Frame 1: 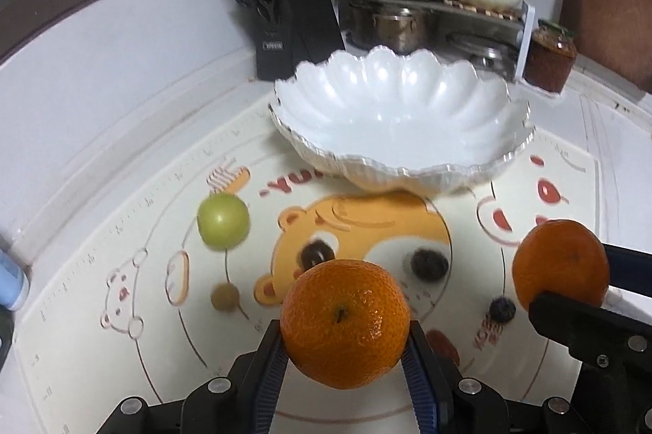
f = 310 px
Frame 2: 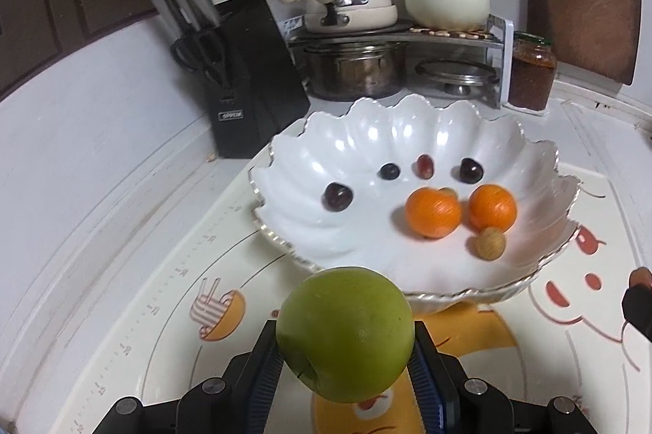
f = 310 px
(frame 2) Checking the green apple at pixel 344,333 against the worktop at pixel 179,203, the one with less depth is the green apple.
